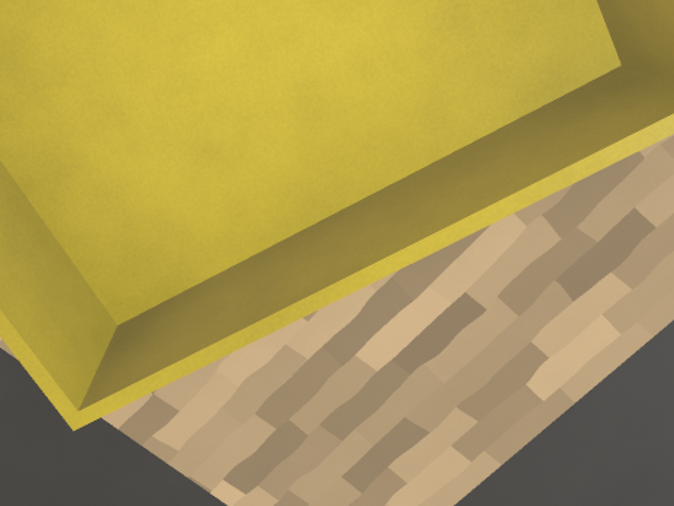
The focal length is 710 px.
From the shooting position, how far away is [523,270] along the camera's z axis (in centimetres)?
21.7

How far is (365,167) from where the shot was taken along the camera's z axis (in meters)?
0.20

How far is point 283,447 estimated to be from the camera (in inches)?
9.26

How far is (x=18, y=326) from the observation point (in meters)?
0.16

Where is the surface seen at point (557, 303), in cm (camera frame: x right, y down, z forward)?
(6.7, 1.5, 22.2)

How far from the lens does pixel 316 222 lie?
0.666 ft

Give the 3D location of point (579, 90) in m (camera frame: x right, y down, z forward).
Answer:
(0.064, -0.043, 0.192)

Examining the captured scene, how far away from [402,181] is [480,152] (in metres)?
0.02

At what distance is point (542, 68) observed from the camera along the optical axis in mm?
191

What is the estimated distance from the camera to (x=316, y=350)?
222 millimetres

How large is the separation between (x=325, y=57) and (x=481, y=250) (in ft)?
0.24

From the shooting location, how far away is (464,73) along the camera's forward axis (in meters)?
0.19

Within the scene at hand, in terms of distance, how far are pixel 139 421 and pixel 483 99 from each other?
0.14m

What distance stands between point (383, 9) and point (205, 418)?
0.14 m

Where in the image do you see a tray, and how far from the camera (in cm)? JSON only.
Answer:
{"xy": [242, 83], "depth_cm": 18.7}
